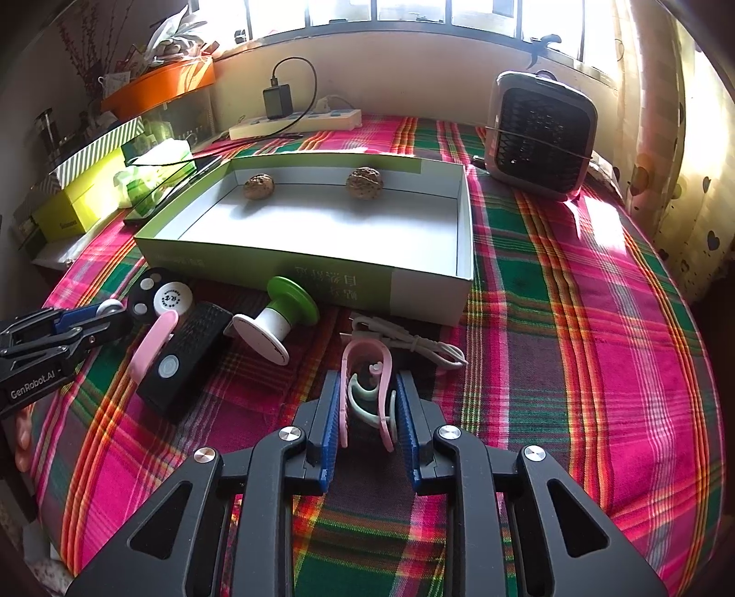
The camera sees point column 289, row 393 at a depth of 5.0 in.
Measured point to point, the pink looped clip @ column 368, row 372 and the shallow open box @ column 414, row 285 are 1.8 in apart.
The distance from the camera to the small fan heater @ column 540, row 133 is 7.7 in.
